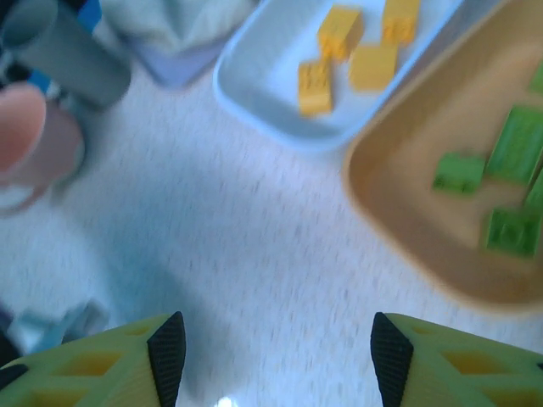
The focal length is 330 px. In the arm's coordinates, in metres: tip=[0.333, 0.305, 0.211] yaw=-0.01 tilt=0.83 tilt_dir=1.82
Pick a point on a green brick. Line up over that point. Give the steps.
Green brick: at (459, 174)
Where the gripper would land: (345, 324)
Error right in the picture ≈ 0.098 m
Error up in the picture ≈ 0.107 m
Picture right, in the arm's axes = (cos(yaw), sin(yaw)) = (cos(-0.01), sin(-0.01)) = (1.000, -0.010)
Picture up, in the arm's axes = (-sin(yaw), cos(yaw)) = (0.010, 1.000)
Move = error right · picture right + error up · picture up = 0.098 · (1.000, -0.010) + 0.107 · (0.010, 1.000) = (0.099, 0.106) m
New position = tip + move = (0.333, 0.305) + (0.099, 0.106) = (0.432, 0.411) m
Length of the move = √(0.099² + 0.106²) = 0.145 m
Lined up already (within 0.02 m)? 0.145 ≥ 0.02, so no
